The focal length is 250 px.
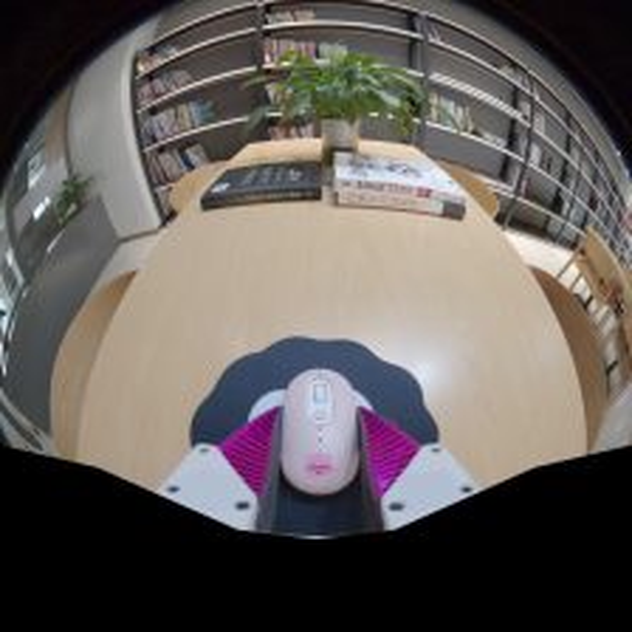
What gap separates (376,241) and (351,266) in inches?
2.97

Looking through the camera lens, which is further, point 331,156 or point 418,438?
point 331,156

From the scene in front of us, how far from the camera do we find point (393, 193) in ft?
1.308

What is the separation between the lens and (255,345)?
0.820ft

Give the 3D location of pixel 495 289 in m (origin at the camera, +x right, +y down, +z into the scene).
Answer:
(0.267, -0.039, 0.297)

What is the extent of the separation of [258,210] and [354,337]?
0.314 m

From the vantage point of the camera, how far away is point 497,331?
252 millimetres

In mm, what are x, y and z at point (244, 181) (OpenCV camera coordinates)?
(-154, -282, 453)

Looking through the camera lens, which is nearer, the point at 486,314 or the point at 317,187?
the point at 486,314

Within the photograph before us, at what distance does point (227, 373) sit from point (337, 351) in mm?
111

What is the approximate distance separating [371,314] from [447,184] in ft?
1.212

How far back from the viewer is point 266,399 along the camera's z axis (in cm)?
21.2

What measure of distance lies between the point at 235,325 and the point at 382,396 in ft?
0.561

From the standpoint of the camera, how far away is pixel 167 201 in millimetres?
1964

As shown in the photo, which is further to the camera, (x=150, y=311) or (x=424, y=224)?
(x=424, y=224)

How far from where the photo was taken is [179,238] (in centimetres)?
38.5

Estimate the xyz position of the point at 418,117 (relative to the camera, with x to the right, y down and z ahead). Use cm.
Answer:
(75.4, -145.9, 123.3)

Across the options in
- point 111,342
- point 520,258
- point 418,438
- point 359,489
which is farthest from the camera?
point 520,258

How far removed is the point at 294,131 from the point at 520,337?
191.4cm

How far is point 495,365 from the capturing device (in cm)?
22.5

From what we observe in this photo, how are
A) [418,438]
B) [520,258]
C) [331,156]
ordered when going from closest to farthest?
[418,438]
[520,258]
[331,156]

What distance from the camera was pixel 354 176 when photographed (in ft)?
1.311

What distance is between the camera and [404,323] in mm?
264
